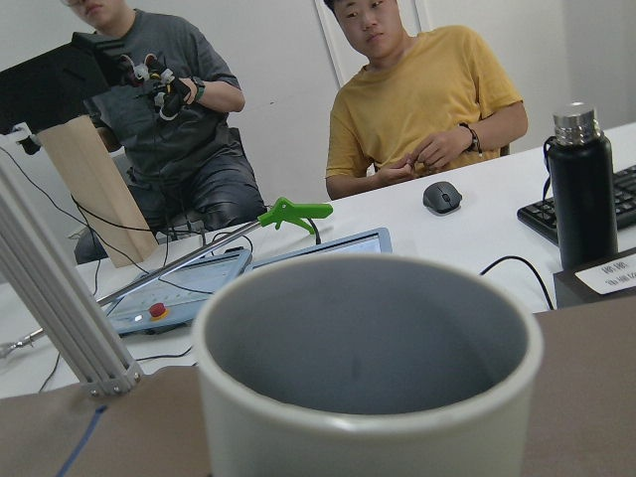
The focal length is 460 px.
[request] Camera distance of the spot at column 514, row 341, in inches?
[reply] 4.9 inches
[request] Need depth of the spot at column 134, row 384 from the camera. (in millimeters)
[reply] 555 millimeters
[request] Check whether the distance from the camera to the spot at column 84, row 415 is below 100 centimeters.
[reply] yes
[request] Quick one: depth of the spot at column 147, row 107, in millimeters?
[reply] 1457 millimeters
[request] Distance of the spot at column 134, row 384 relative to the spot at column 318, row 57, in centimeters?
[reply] 195.0 centimeters
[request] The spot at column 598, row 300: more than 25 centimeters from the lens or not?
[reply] yes
